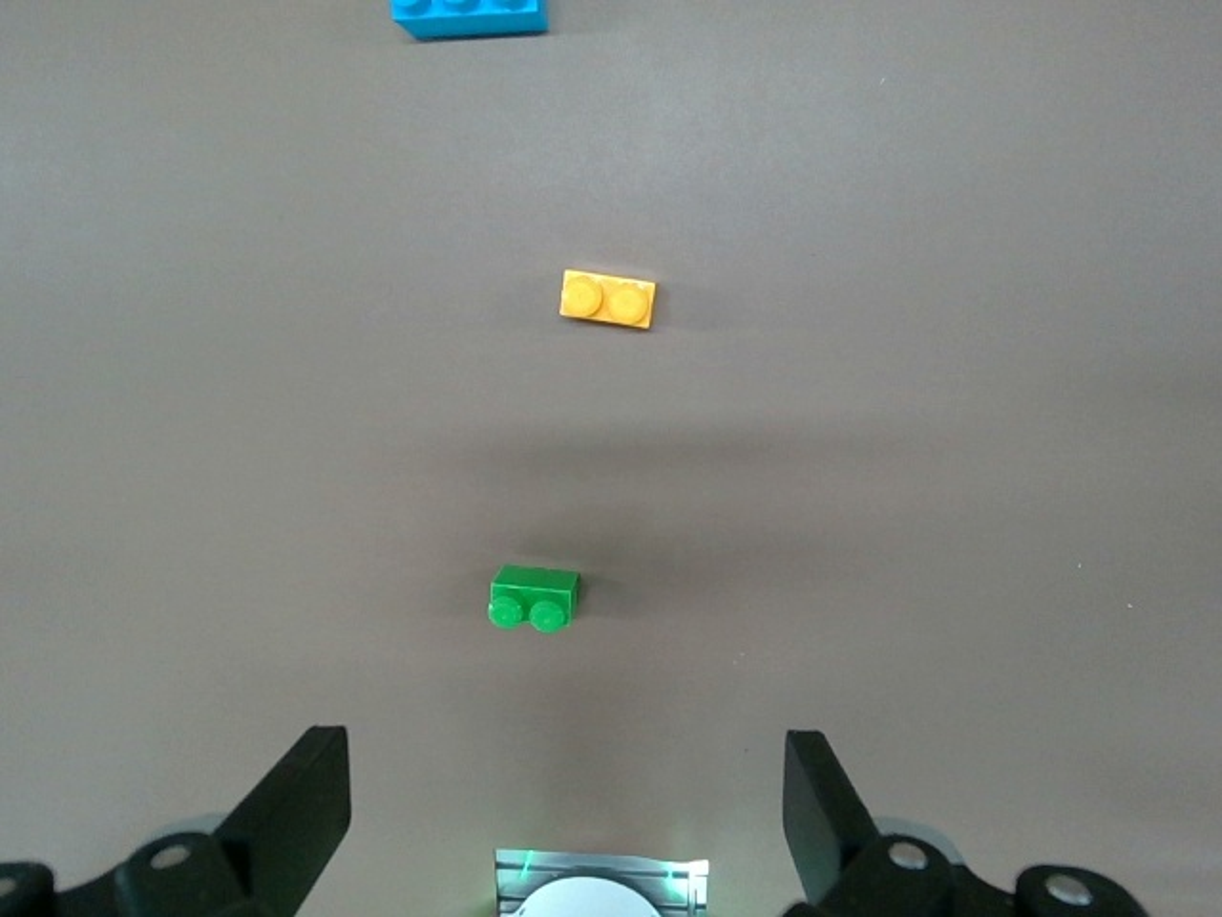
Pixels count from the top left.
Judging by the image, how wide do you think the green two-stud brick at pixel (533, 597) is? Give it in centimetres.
6.7 cm
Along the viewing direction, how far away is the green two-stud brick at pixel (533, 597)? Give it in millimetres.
563 mm
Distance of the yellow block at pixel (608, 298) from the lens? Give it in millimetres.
497 mm
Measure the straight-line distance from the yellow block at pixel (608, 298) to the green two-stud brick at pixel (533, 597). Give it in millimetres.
229 mm
